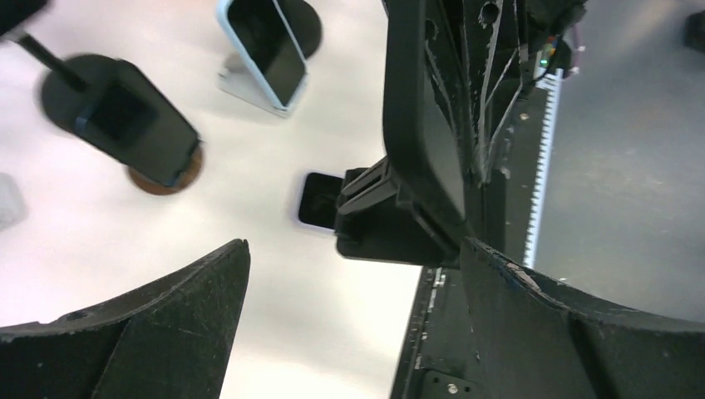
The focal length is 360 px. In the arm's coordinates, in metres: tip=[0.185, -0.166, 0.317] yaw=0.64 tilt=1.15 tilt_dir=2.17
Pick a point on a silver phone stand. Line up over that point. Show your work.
Silver phone stand: at (239, 83)
Spot straight below the gripper: (331, 281)
Error right in the picture ~ -0.131 m
Error up in the picture ~ 0.265 m
Picture right, in the arm's axes = (cos(yaw), sin(yaw)) = (cos(0.64), sin(0.64)) = (0.802, 0.597)
Picture up, in the arm's axes = (-sin(yaw), cos(yaw)) = (-0.597, 0.802)
Move = error right * picture right + error up * picture up = -0.131 * (0.802, 0.597) + 0.265 * (-0.597, 0.802) = (-0.263, 0.134) m
Goal = tip + move = (0.185, -0.166) + (-0.263, 0.134) = (-0.078, -0.032) m
Distance to move = sqrt((-0.263)**2 + 0.134**2) = 0.295 m
Lined up before moving (within 0.02 m)? 0.295 >= 0.02, so no
